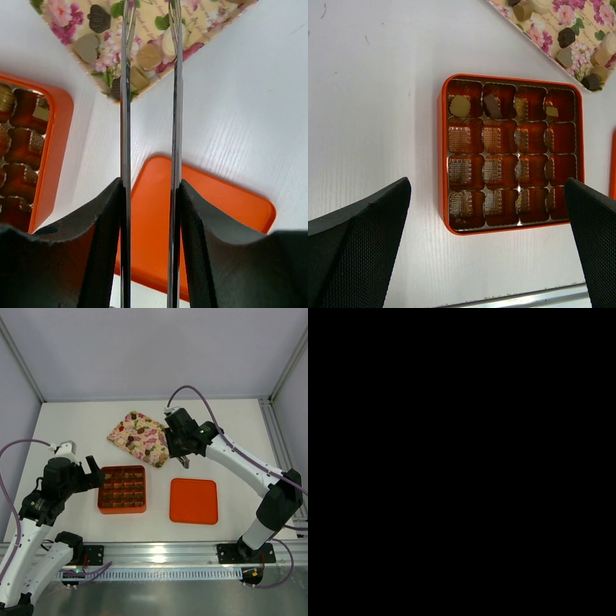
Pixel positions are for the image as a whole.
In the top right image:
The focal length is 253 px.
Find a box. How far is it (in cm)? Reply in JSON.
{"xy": [443, 161], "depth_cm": 27.6}
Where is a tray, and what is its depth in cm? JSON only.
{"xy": [588, 19], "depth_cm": 40.2}
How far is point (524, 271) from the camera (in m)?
0.359
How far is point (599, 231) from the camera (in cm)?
10.4
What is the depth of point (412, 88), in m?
0.316
